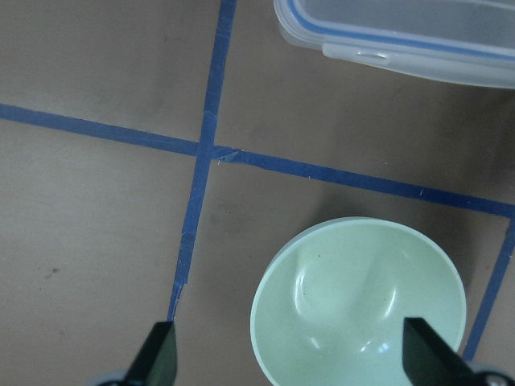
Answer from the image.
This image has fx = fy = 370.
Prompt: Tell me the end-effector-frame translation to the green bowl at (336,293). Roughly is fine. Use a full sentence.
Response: The hand-frame displacement from the fingertips to the green bowl at (336,293) is 0.05 m to the right, 0.03 m down and 0.12 m forward.

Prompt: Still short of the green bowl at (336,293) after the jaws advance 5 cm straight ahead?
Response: Yes

